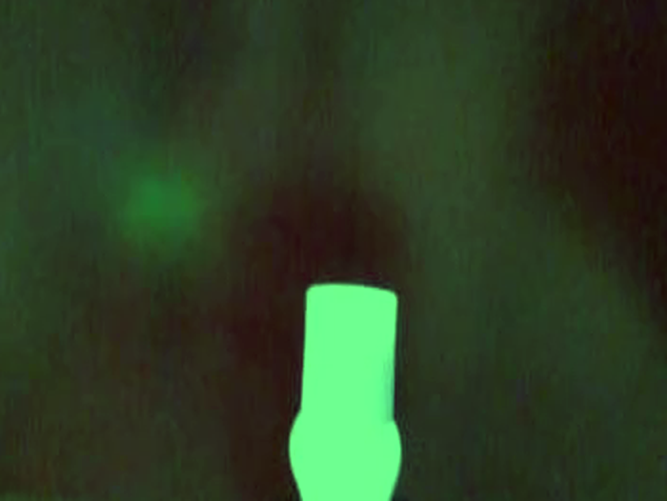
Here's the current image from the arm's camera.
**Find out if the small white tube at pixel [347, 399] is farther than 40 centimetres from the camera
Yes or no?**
No

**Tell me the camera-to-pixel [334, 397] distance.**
The camera is 18.8 centimetres from pixel [334, 397].

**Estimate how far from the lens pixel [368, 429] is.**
I'd say 18.7 centimetres.

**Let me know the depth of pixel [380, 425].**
19.0 centimetres from the camera.

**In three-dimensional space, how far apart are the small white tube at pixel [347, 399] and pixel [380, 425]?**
The distance is about 1.3 centimetres.

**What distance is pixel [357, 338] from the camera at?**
Approximately 18.7 centimetres.

